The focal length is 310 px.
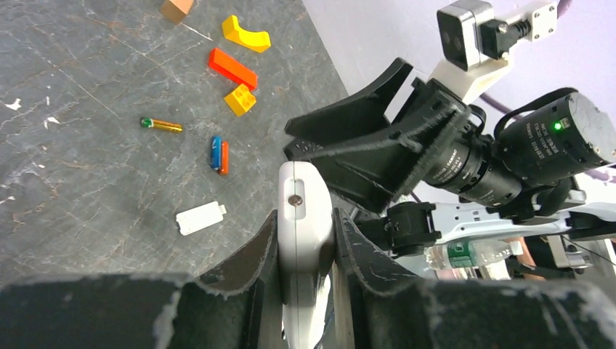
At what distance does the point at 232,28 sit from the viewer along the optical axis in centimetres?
45.5

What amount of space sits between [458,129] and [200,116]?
0.30 m

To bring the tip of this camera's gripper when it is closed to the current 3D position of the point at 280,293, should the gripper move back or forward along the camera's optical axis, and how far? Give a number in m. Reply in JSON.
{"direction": "back", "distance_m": 0.039}

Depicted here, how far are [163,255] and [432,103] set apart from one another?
278 mm

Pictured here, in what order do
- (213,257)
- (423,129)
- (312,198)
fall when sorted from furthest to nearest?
(213,257), (423,129), (312,198)

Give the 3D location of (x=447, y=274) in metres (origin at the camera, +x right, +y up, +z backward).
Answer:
(0.376, -0.278, -0.877)

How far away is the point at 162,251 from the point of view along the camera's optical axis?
309 mm

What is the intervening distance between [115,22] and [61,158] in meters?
0.17

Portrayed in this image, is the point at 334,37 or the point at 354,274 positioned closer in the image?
the point at 354,274

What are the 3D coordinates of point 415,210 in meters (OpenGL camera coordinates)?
(0.169, -0.058, -0.516)

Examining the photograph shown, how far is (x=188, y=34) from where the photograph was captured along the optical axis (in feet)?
1.34

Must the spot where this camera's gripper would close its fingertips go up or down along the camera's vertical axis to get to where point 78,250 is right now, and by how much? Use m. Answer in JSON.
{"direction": "down", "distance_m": 0.043}

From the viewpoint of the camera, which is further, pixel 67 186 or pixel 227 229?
pixel 227 229

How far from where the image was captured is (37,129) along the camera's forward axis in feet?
0.83

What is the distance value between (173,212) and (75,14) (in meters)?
0.21

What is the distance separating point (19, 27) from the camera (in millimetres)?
264

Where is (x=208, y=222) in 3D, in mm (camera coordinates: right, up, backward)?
(-119, -54, -356)

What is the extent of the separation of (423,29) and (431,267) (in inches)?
24.36

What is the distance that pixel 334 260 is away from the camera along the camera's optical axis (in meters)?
0.12

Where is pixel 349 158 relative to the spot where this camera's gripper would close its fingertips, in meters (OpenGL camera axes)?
(0.028, 0.030, -0.077)

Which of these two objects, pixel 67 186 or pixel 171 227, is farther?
pixel 171 227

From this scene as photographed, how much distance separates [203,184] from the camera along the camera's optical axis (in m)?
0.37

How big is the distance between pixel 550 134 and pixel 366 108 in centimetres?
14.0

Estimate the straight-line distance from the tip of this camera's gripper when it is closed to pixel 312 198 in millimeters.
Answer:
37

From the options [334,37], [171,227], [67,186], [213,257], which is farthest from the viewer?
[334,37]

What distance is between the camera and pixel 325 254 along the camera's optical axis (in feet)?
0.35

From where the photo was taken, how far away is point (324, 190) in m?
0.12
